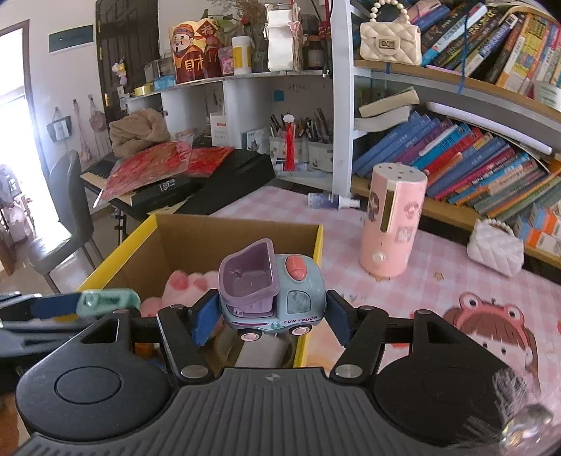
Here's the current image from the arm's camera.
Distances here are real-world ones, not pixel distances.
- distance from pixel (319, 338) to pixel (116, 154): 1069 millimeters
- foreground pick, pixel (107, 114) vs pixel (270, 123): pixel (270, 123)
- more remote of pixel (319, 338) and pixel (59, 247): pixel (59, 247)
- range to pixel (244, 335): 120 millimeters
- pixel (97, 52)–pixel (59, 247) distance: 1857 millimeters
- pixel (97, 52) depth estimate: 1559 millimeters
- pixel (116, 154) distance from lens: 945 millimeters
